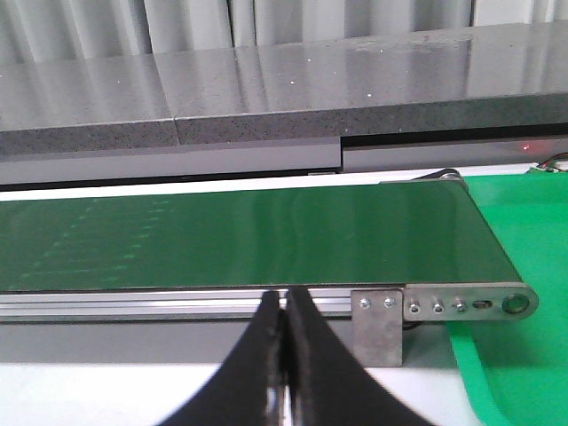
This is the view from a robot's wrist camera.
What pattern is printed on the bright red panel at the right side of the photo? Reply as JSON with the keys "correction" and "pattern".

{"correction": "The panel at the right side is bright green, not red.", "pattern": "none visible"}

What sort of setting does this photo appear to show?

An industrial-style conveyor setup

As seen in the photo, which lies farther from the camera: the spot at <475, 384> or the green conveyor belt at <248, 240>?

green conveyor belt at <248, 240>

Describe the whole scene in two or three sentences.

A dark green, flat belt-like surface runs across the middle of the view, edged by a silver metal rail with a bracket at its right end. Behind it is a long grey stone-like slab, and a bright green surface is visible on the right. A dark, blurry pointed shape rises from the bottom edge, close to the camera.

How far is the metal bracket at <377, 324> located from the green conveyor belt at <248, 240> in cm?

11.9

